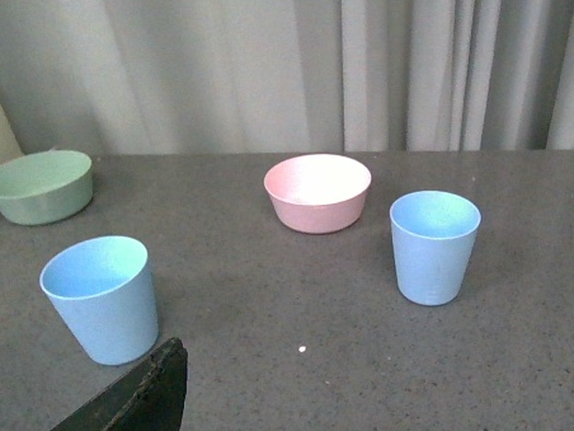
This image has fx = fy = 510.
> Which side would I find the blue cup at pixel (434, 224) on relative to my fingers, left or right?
right
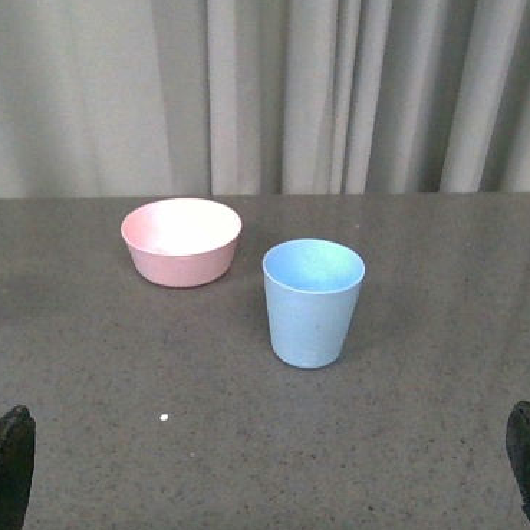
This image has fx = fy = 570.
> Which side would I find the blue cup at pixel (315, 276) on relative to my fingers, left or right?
right
